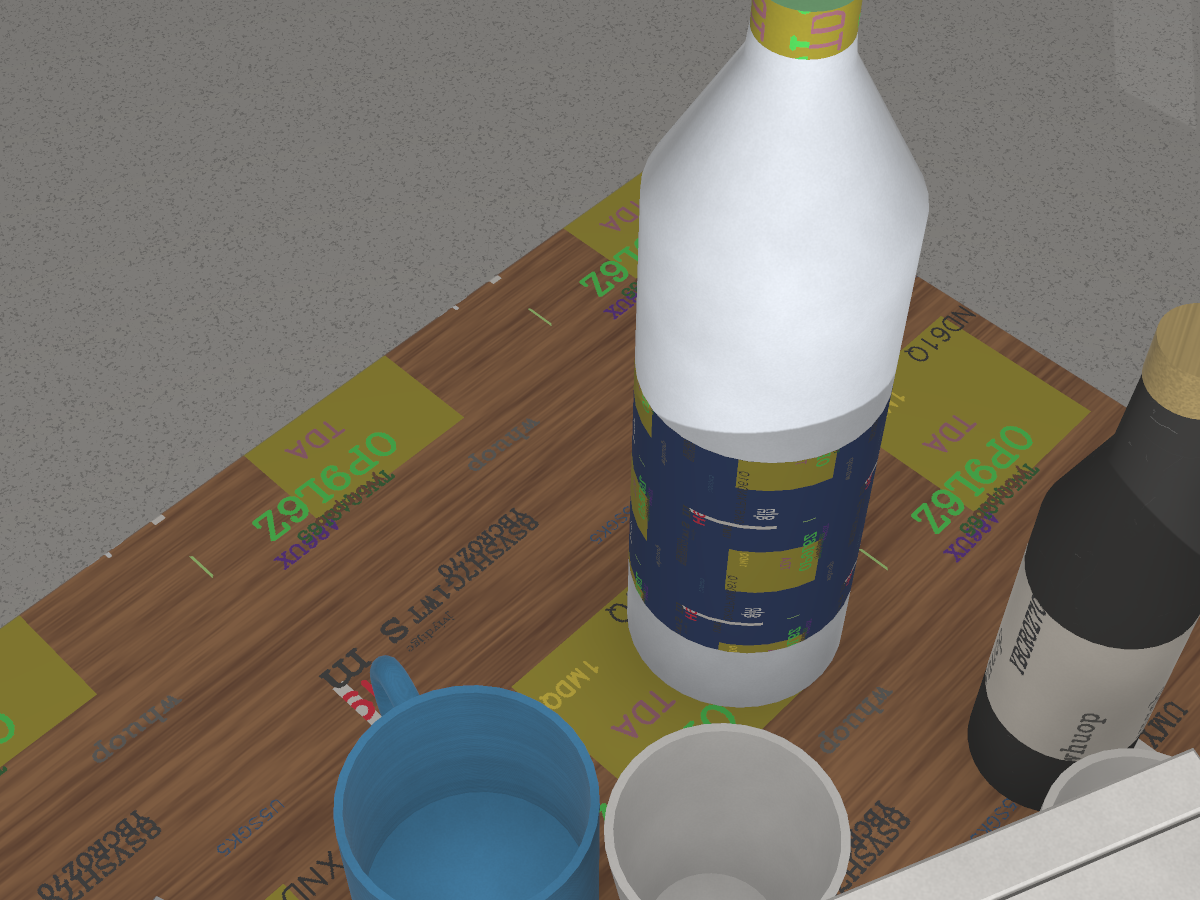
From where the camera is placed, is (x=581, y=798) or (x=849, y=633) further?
(x=849, y=633)

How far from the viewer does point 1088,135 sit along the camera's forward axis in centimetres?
185.6

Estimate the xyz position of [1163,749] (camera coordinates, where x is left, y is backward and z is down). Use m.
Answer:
(-0.218, -0.677, 0.116)

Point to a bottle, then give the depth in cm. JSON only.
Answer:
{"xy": [765, 356], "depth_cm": 52.8}

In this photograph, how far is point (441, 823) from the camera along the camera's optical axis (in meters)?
0.652

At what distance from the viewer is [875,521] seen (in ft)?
2.445

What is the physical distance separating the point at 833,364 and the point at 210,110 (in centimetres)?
146.6

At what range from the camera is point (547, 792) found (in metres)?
0.642

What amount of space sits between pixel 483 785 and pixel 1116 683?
232 millimetres

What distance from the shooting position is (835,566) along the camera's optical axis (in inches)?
24.91

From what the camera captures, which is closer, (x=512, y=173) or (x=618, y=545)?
(x=618, y=545)

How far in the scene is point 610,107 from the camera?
1880mm

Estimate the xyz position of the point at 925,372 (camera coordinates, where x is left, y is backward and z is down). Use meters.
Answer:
(-0.148, -0.798, -0.035)

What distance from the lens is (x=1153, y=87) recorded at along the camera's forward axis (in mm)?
1905

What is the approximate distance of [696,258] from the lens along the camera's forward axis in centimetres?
51.2

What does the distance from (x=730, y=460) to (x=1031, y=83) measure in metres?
1.462

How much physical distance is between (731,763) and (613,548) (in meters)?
0.161

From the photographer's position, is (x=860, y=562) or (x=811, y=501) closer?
(x=811, y=501)
